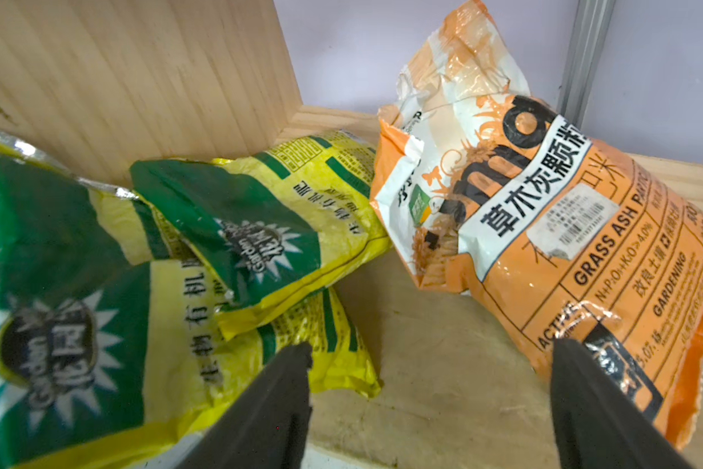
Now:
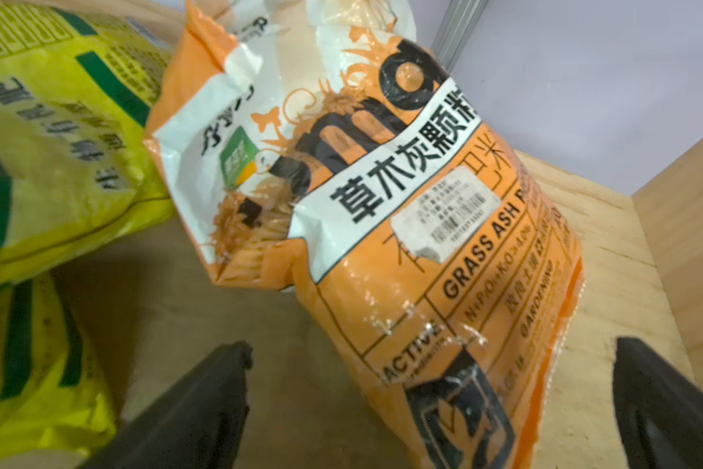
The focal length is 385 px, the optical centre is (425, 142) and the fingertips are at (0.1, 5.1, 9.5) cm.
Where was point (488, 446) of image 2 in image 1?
[634, 401]
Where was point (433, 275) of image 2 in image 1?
[564, 268]
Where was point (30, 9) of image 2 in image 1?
[301, 140]
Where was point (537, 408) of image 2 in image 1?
[694, 384]
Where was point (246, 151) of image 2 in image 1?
[422, 200]
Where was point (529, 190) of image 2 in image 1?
[649, 193]
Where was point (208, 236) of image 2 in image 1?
[410, 257]
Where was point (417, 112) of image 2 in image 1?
[537, 148]
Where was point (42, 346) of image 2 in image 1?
[338, 326]
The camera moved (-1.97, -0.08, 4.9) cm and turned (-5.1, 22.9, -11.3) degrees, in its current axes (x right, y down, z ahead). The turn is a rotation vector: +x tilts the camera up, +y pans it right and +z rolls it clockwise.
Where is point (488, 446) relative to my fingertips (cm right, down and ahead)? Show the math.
Match in image 1: (634, 401)
Lens distortion: small
Corrected for the turn = (634, 401) rotated by (5.1, -22.9, 11.3) degrees = (416, 349)
Disparity in y = 349 - 446 = -97 px
Pixels from centre = 349 - 142 = 207 px
Depth = (focal length · move down - pixels from centre · move ahead) / disparity = (385 · (-0.08) - 207 · 4.9) / (-97) = (-30.8 - 1014.3) / (-97) = -1045.1 / (-97) = 10.8 cm
Right of the camera ≈ 1.8 cm
Down from the camera ≈ 8.0 cm
Offset = (right, down, depth) - fingertips = (1.8, 8.0, 10.8) - (0.1, 5.1, 9.5) = (1.7, 2.9, 1.3) cm
Would the fingertips close on that exact spot? no
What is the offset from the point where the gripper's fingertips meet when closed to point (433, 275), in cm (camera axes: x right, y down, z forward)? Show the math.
Match in image 1: (564, 268)
Lens distortion: small
Corrected for the turn = (564, 268) rotated by (5.1, -22.9, 11.3) degrees = (382, 234)
Disparity in x = 382 - 433 = -51 px
Pixels from centre = 382 - 425 = -43 px
Depth = (focal length · move right - pixels from centre · move ahead) / disparity = (385 · (-1.97) - (-43) · 4.9) / (-51) = (-758.45 - (-210.7)) / (-51) = -547.75 / (-51) = 10.7 cm
Right of the camera ≈ 0.2 cm
Down from the camera ≈ 3.5 cm
Offset = (right, down, depth) - fingertips = (0.2, 3.5, 10.7) - (0.1, 5.1, 9.5) = (0.1, -1.6, 1.2) cm
Would the fingertips close on that exact spot? no
